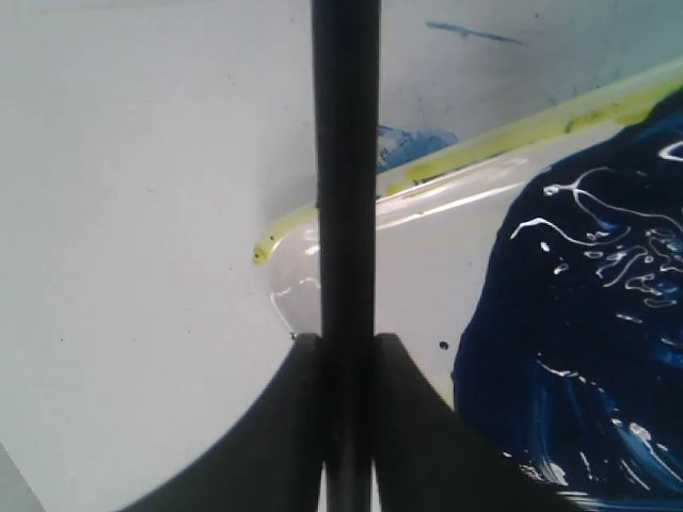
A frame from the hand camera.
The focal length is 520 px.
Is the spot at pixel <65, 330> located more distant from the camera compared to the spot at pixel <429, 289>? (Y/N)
Y
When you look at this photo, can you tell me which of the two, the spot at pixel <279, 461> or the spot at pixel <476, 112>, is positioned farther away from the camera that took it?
spot at pixel <476, 112>
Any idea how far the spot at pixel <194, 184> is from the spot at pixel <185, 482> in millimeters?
139
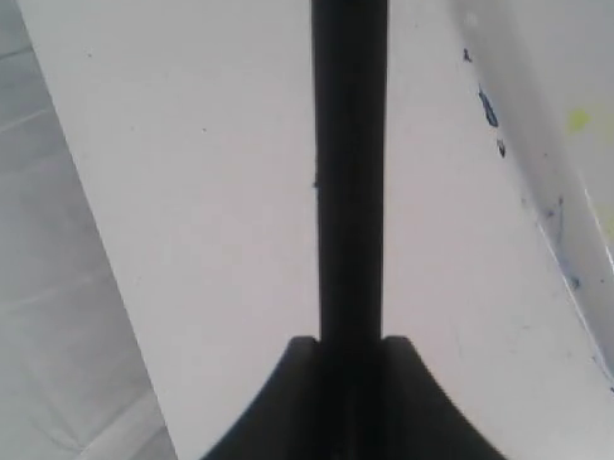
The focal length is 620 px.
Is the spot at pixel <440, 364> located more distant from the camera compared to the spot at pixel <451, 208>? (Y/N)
Y
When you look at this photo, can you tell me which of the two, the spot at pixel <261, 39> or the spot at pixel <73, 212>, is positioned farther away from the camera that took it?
spot at pixel <73, 212>
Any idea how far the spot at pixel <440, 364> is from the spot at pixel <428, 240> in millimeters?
74
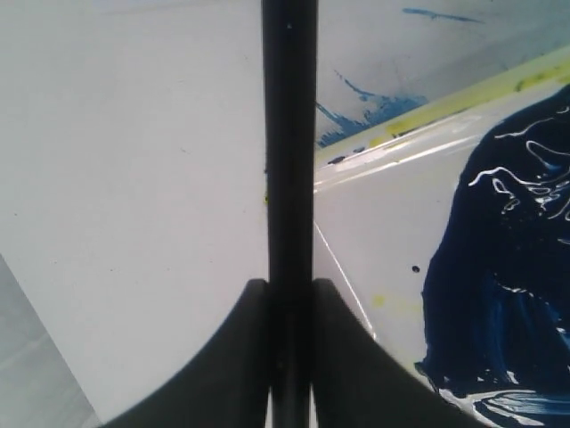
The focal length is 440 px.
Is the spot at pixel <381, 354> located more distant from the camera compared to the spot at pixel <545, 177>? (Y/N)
N
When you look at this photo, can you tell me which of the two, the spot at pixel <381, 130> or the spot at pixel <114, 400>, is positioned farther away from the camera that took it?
spot at pixel <114, 400>
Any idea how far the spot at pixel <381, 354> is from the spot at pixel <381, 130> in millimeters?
87
